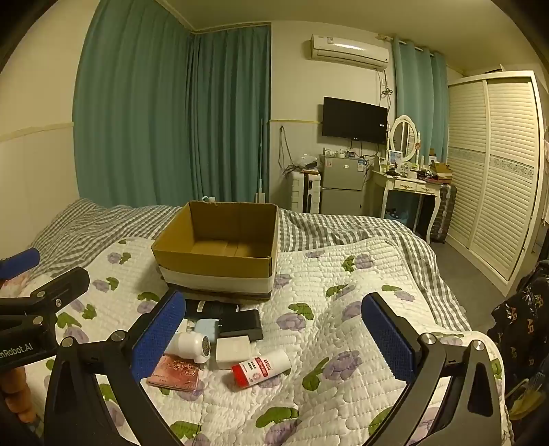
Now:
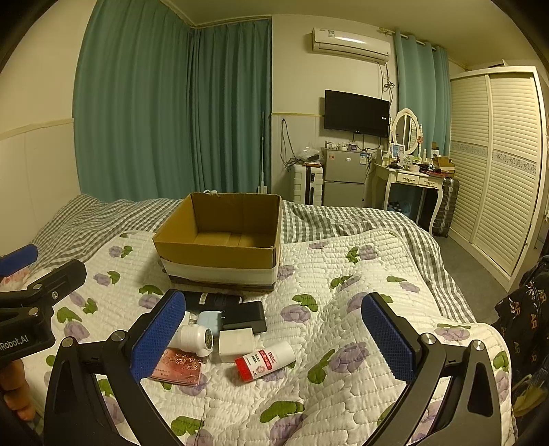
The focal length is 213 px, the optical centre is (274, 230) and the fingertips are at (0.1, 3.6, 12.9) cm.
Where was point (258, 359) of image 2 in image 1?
[254, 366]
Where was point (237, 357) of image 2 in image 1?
[233, 364]
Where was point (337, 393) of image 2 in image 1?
[330, 399]
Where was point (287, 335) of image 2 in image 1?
[283, 343]
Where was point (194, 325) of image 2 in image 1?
[191, 333]
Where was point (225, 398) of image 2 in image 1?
[222, 404]
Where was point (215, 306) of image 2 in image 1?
[213, 314]
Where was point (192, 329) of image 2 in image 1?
[190, 336]
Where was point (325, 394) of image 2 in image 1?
[319, 400]
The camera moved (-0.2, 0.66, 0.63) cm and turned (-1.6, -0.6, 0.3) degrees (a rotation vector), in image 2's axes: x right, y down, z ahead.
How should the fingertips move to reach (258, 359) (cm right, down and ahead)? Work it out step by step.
In image 1: (254, 366)
Lens distortion: too large to triangulate
Estimated depth: about 23.1 cm
Right of the camera: about -2.0 cm
Down from the camera: about 16.2 cm
From the fingertips = (right, down, depth) - fingertips = (-2.0, 16.2, 23.1) - (0.1, 3.6, 12.9) = (-2.1, 12.6, 10.2) cm
Between the fingers? no
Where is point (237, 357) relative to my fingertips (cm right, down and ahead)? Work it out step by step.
In image 1: (233, 364)
Lens distortion: too large to triangulate
Estimated depth: about 25.4 cm
Right of the camera: about -5.1 cm
Down from the camera: about 17.6 cm
From the fingertips = (right, down, depth) - fingertips = (-5.1, 17.6, 25.4) - (0.1, 3.6, 12.9) = (-5.2, 14.0, 12.5) cm
Between the fingers? no
